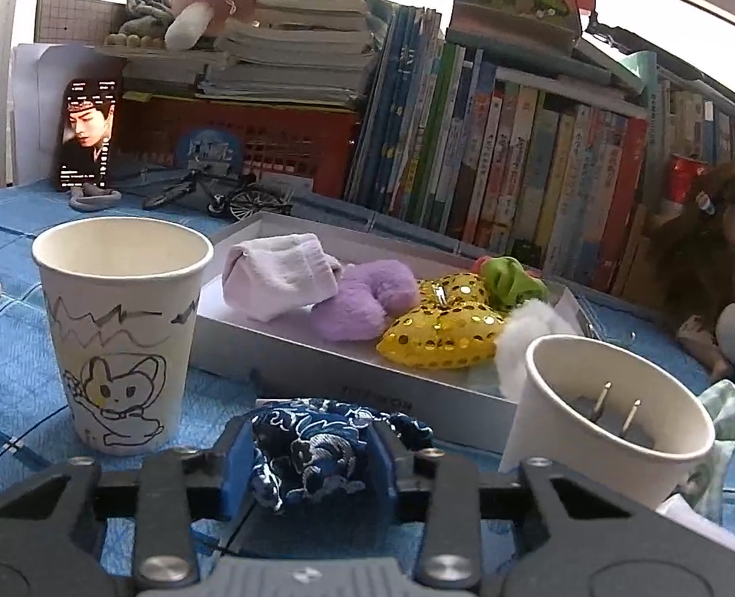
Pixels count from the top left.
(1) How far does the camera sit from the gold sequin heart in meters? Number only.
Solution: 0.296
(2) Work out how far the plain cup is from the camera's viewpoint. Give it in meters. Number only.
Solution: 0.173
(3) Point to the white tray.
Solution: (353, 370)
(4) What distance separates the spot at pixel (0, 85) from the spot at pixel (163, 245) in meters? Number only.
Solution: 0.481
